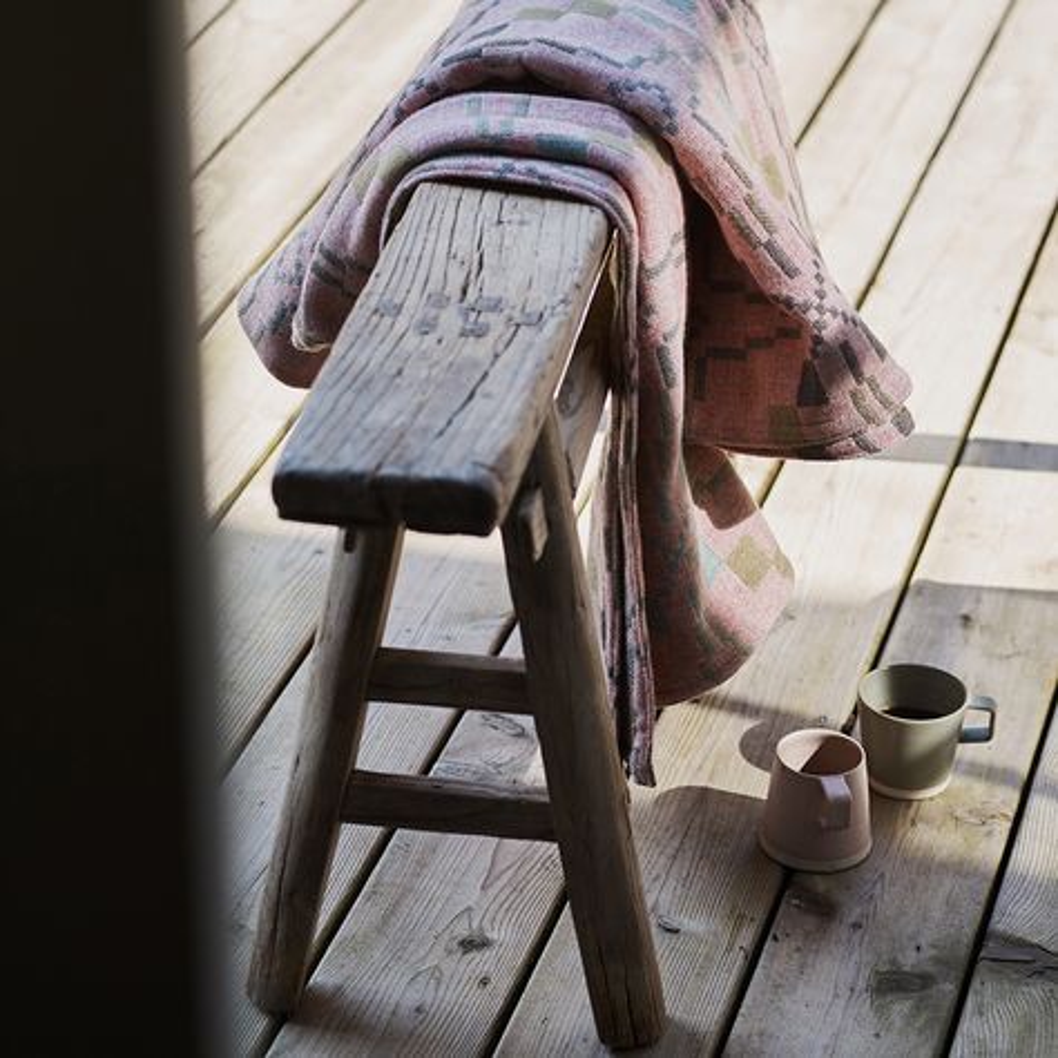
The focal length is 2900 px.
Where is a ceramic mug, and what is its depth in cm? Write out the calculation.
Pixel: (916, 728)
Edges: (889, 795), (940, 670)
Span in pixels = sqrt((940 - 889)**2 + (795 - 670)**2) = 135 px
Real span ~ 10.2 cm
Depth = focal length * real span / span in pixels = 2900 * 10.2 / 135 = 219.1 cm
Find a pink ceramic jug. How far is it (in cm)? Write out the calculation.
Pixel: (818, 802)
Edges: (815, 869), (820, 728)
Span in pixels = sqrt((820 - 815)**2 + (869 - 728)**2) = 141 px
Real span ~ 10.2 cm
Depth = focal length * real span / span in pixels = 2900 * 10.2 / 141 = 209.8 cm
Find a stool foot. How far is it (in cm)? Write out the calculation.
Pixel: (581, 762)
Edges: (545, 422), (630, 1043)
Span in pixels = sqrt((630 - 545)**2 + (1043 - 422)**2) = 627 px
Real span ~ 40.0 cm
Depth = focal length * real span / span in pixels = 2900 * 40.0 / 627 = 185.0 cm
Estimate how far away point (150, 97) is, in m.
0.820
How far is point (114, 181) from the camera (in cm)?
81.9
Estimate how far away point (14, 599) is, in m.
0.820
